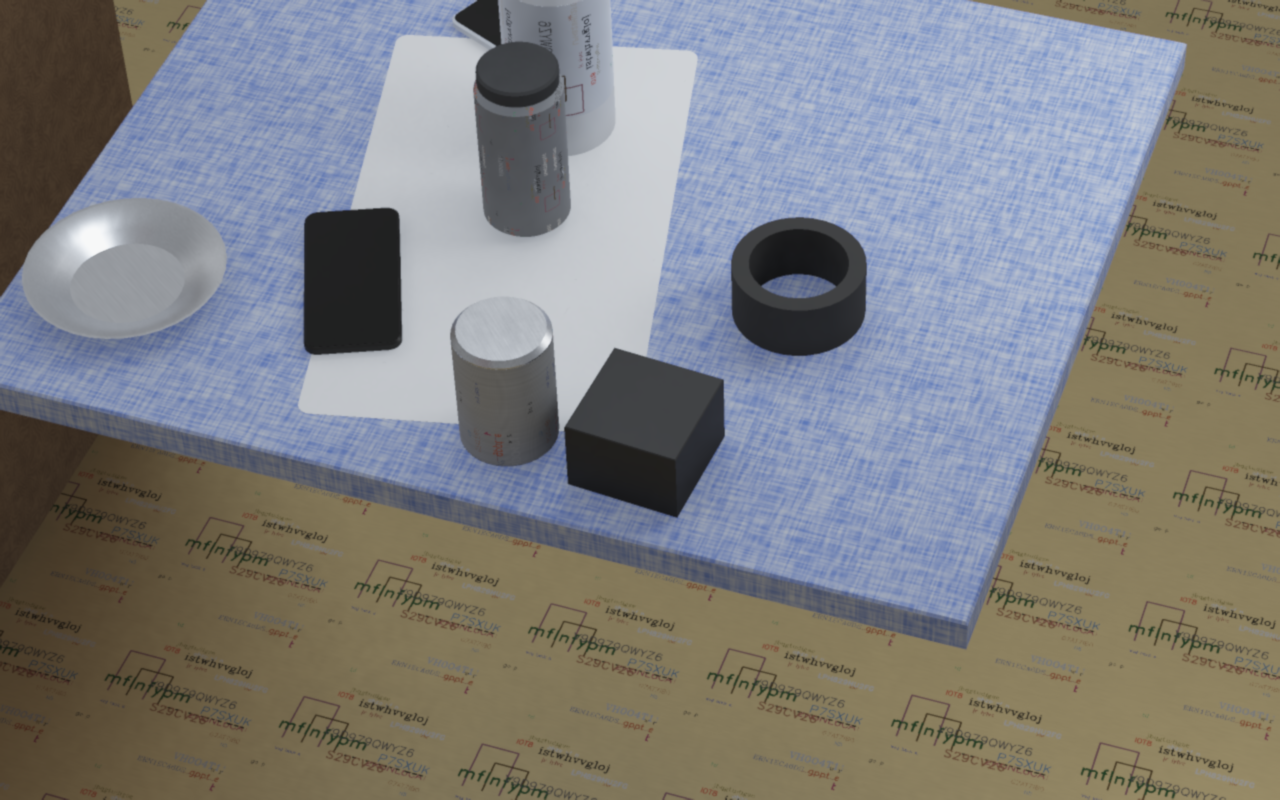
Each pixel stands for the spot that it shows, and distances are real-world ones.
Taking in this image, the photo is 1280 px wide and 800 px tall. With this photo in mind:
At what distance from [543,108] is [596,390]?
0.807 feet

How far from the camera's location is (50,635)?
3222 mm

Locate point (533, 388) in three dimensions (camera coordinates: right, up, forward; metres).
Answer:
(-0.077, 0.008, 2.425)

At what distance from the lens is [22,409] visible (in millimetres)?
2565

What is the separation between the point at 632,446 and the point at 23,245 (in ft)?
3.125

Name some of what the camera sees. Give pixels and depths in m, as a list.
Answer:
- phone [352,281]: 2.609 m

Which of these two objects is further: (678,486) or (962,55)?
(962,55)

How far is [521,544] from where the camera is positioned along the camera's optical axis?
328.5 cm

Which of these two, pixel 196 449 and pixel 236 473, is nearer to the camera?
pixel 196 449

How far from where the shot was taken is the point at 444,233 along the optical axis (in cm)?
265.6

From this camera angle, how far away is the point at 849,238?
2.569m

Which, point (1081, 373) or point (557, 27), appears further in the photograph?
point (1081, 373)

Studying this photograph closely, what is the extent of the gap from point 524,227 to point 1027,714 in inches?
30.92

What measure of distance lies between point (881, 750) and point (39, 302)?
938mm

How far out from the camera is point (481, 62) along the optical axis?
8.425ft

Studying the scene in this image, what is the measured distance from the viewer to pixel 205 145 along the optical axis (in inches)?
107.82

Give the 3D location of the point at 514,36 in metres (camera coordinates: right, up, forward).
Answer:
(-0.098, 0.285, 2.643)

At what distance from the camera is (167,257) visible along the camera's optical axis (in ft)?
8.665
